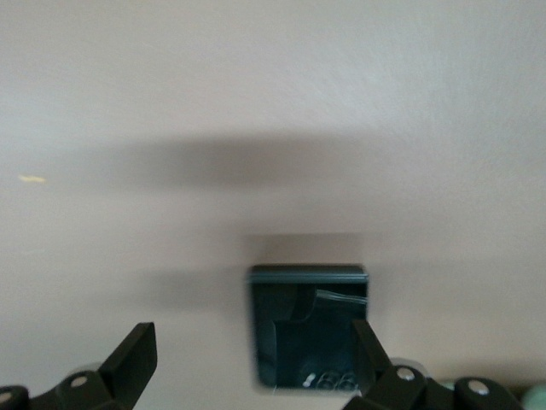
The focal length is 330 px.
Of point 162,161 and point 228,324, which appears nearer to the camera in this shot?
point 162,161

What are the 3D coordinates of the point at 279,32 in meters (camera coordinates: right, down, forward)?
(0.002, -0.097, 0.183)

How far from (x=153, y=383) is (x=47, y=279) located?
109mm

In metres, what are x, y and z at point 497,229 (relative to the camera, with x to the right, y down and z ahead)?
(0.135, 0.014, 0.199)

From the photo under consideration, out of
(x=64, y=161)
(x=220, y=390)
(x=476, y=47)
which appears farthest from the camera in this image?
(x=220, y=390)

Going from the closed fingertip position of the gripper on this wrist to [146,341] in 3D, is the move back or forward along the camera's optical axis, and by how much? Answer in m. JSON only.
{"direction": "back", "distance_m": 0.025}

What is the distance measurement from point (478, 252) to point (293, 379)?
14.2 centimetres

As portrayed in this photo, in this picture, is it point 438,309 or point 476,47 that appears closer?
point 476,47

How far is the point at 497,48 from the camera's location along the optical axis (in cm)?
17.6

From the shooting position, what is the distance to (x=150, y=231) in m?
0.219

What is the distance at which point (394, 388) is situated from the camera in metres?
0.097

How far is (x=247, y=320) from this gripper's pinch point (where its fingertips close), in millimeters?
68

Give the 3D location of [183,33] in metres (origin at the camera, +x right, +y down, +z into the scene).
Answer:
(-0.052, -0.099, 0.188)

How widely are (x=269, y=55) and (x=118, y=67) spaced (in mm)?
91

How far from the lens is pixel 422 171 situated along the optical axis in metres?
0.195

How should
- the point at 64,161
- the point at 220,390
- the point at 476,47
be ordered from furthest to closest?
the point at 220,390
the point at 64,161
the point at 476,47

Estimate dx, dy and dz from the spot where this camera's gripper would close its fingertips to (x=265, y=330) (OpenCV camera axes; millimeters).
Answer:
(5, 19, 45)

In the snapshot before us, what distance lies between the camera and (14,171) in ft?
0.711

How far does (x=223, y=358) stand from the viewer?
0.237m

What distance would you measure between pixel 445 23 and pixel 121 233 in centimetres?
23.1

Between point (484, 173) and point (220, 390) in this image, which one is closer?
point (484, 173)

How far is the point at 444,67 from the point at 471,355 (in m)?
0.185

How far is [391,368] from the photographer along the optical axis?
10.8 centimetres

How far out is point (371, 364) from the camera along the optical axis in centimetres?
11.5

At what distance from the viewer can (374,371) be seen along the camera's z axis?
11.2cm

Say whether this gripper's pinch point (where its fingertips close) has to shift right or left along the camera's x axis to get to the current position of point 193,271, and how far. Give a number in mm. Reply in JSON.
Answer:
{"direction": "left", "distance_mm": 44}

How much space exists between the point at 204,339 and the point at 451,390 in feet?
0.571
